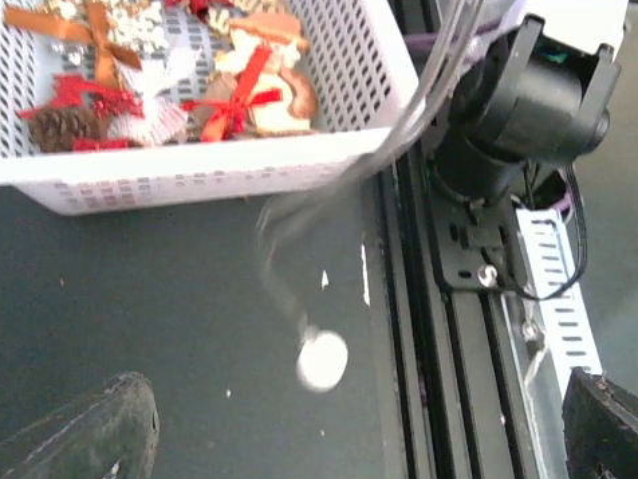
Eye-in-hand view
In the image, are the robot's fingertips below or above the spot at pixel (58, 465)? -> above
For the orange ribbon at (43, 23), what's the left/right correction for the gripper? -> left 22.4 cm
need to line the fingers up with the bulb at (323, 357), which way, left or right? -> left
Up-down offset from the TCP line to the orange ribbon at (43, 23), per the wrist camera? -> up 3.9 cm
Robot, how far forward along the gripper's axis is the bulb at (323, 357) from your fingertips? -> approximately 19.4 cm
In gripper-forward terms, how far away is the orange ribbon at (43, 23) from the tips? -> approximately 30.8 cm
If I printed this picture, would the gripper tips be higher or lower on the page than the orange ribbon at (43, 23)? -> lower
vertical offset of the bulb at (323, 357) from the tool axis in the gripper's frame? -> down 15.3 cm
